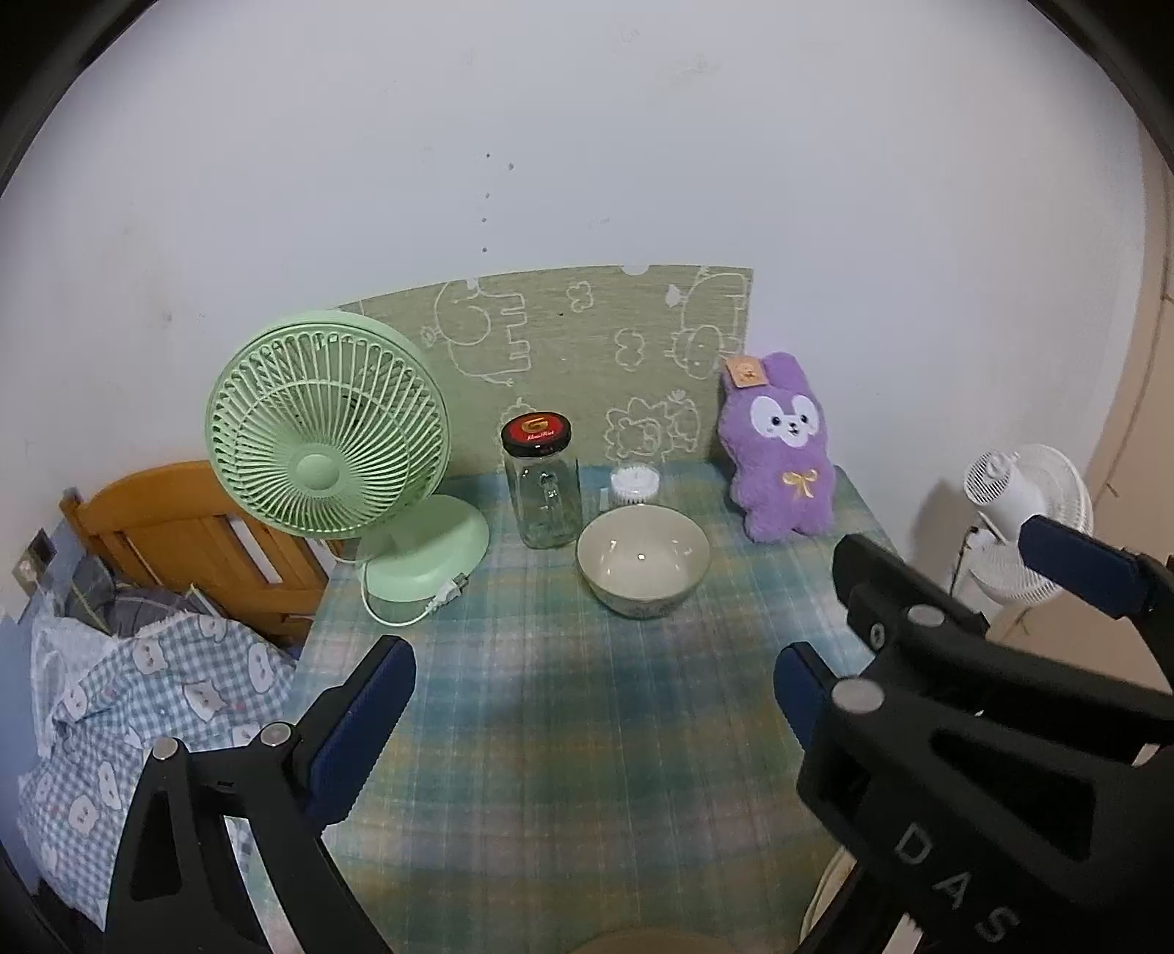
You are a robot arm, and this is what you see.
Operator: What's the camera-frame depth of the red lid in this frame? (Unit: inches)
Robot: 17.6 inches
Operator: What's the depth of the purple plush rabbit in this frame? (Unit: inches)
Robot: 18.8 inches
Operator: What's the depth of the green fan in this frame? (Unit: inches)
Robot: 10.9 inches
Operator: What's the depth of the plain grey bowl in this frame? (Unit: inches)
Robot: 18.0 inches
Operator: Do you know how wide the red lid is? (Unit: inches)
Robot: 2.7 inches
